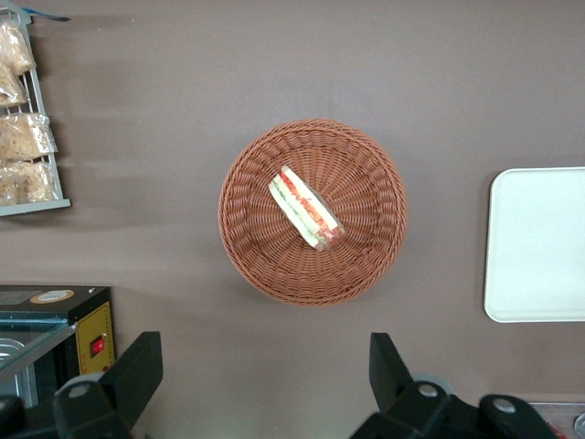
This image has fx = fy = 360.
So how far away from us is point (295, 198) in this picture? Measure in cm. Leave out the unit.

51.9

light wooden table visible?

no

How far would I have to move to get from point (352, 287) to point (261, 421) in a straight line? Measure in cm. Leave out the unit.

32.7

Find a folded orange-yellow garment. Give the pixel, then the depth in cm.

not visible

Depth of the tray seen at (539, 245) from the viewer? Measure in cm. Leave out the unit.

59.8

